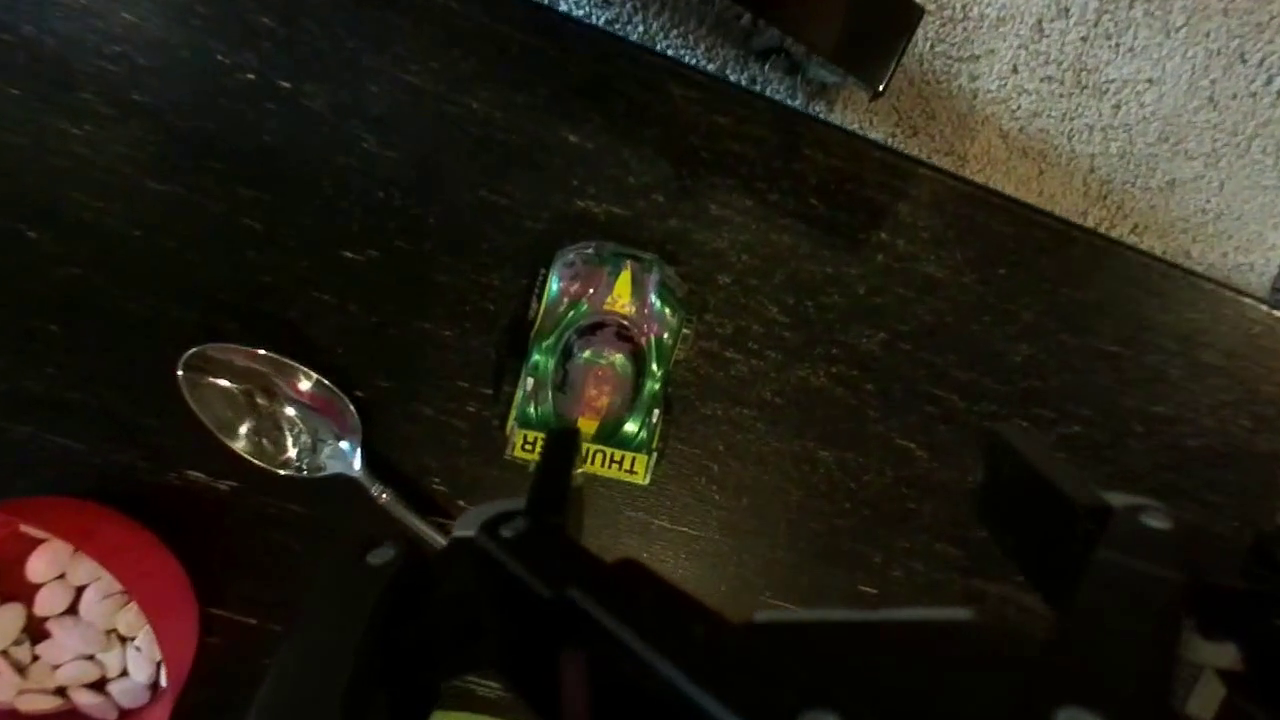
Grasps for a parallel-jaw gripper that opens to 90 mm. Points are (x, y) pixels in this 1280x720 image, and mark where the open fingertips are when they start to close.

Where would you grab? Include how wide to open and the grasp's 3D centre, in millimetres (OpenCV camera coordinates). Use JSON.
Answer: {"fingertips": [[266, 487], [368, 368]], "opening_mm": 63, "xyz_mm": [-127, 25, 285]}

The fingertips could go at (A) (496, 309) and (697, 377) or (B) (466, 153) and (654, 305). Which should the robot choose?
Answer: A

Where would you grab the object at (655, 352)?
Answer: [[500, 325], [696, 369]]

